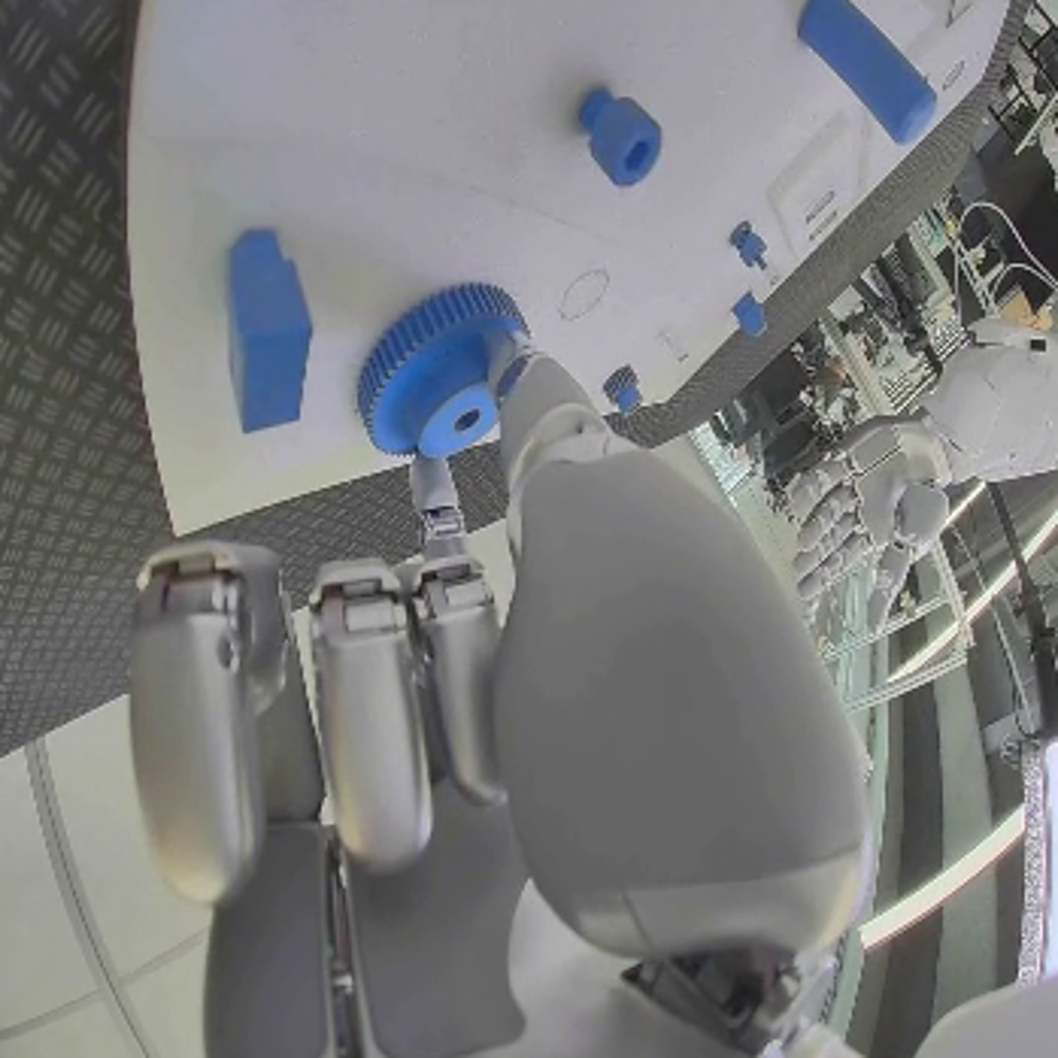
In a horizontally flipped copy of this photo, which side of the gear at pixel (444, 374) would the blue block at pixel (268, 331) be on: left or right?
Right.
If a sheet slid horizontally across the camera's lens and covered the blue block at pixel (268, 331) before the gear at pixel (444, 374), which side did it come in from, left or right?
Left.
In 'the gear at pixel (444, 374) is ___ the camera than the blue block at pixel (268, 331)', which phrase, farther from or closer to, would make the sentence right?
Farther from.
